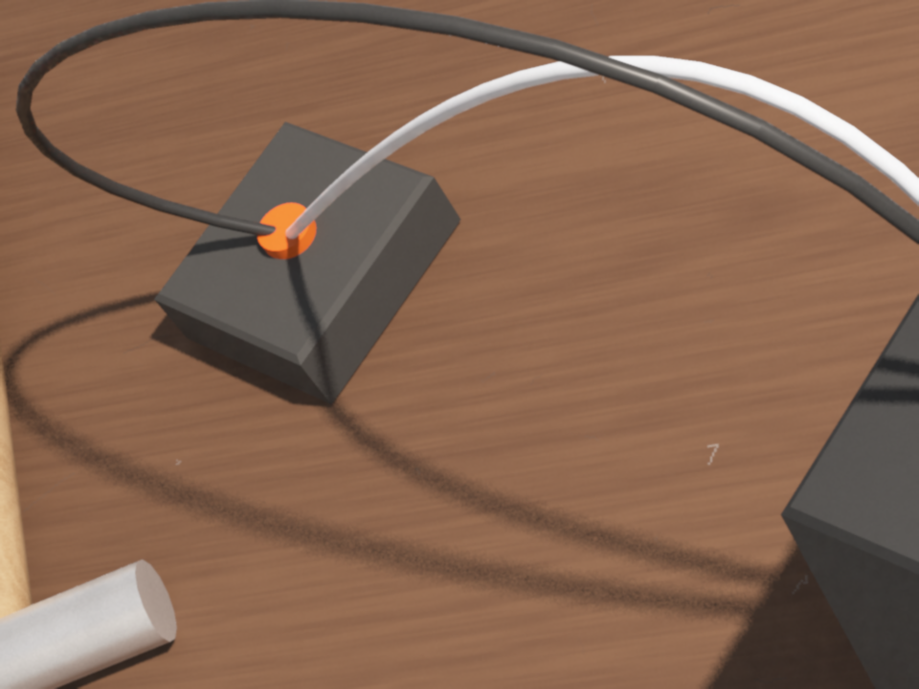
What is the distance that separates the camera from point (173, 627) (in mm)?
738

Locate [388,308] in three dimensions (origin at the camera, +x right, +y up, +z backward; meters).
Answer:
(-0.023, 0.012, -0.769)

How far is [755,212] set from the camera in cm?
74.4

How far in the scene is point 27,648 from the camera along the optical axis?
0.726 metres

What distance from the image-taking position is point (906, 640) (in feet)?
1.875

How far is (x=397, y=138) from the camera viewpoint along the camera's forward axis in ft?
1.970

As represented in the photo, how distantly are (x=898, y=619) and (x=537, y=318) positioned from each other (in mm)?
220

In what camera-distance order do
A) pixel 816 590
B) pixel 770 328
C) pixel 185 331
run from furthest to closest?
1. pixel 185 331
2. pixel 770 328
3. pixel 816 590

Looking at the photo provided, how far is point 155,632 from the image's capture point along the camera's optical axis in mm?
722

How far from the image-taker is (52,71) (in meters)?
0.899

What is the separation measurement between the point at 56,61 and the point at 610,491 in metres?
0.216

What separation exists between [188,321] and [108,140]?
118 millimetres

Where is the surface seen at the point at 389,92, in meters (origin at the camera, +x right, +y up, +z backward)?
(-0.024, 0.088, -0.829)

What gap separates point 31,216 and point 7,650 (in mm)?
194

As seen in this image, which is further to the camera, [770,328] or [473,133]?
[473,133]

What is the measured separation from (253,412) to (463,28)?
0.310 m

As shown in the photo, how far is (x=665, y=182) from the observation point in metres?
0.763

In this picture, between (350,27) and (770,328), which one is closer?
(770,328)

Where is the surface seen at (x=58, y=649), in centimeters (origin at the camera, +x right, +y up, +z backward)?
(-12.1, -9.2, -72.4)

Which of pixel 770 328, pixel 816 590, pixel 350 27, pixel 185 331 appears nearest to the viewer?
pixel 816 590

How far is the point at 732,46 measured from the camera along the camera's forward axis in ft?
2.569

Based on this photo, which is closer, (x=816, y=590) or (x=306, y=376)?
(x=816, y=590)

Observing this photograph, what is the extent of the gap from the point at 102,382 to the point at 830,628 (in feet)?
0.902
